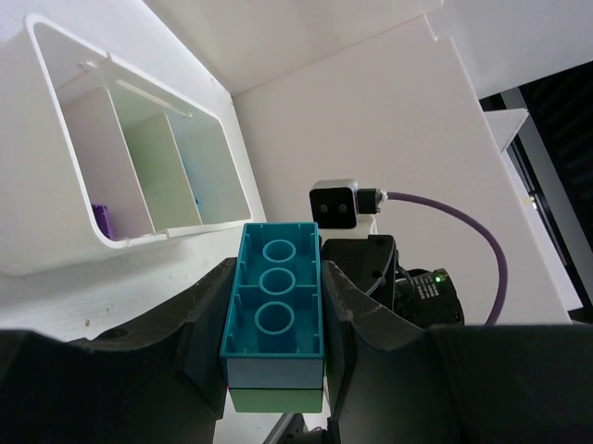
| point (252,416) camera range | 19.0 inches. |
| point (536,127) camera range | 141.7 inches. |
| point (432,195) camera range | 31.7 inches. |
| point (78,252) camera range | 8.1 inches. |
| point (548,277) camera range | 29.0 inches. |
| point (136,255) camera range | 14.2 inches. |
